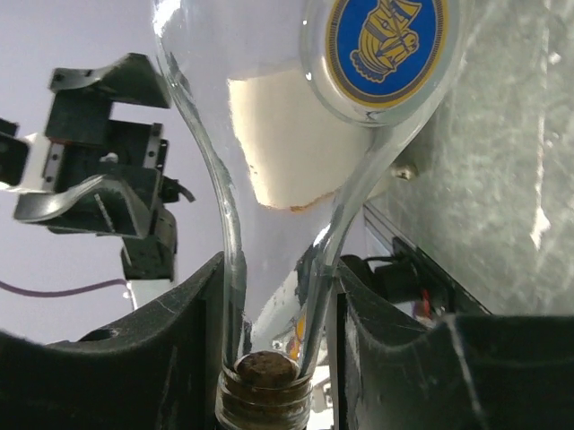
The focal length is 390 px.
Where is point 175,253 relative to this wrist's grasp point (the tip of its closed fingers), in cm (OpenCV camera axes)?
(-13.2, 2.9, 32.2)

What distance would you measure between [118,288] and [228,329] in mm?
831

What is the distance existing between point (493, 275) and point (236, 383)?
36.3 centimetres

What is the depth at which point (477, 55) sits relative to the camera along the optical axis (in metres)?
0.35

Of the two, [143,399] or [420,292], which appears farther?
[420,292]

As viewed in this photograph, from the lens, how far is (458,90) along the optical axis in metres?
0.39

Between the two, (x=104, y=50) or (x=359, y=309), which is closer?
(x=359, y=309)

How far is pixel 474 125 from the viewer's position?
1.238ft

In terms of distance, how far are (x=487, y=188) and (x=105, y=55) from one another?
2.268 feet

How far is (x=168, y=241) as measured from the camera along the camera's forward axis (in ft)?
1.47

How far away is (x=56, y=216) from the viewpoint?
295mm

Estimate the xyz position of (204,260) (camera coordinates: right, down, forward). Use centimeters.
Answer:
(-17.5, 9.7, 83.8)

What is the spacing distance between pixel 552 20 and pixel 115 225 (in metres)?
0.35

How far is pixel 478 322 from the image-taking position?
0.03 metres

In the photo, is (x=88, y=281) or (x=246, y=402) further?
(x=88, y=281)

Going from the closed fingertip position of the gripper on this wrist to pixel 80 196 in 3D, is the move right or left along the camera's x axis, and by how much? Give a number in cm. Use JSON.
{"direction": "left", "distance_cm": 13.8}

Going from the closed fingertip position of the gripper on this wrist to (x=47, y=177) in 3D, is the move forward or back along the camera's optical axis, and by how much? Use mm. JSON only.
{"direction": "forward", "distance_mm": 172}

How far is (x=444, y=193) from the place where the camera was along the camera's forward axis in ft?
1.54

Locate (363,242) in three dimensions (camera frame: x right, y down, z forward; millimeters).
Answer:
(177, 63, 891)

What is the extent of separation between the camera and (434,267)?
53.5 cm

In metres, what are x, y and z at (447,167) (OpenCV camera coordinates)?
(0.188, -0.056, 0.450)

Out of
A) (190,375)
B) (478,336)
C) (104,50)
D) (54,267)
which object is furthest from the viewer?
(54,267)

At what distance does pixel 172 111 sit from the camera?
763 millimetres

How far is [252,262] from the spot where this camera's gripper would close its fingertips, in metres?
0.04

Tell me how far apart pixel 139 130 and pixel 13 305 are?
28.87 inches

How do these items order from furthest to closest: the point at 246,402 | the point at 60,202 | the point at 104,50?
1. the point at 104,50
2. the point at 60,202
3. the point at 246,402
